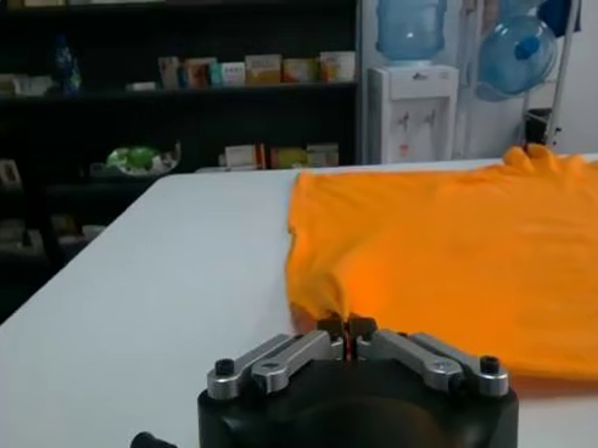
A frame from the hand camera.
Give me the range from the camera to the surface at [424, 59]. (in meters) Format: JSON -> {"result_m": 1.55}
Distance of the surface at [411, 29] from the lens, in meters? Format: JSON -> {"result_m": 1.49}
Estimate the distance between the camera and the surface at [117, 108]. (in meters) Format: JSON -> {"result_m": 1.89}
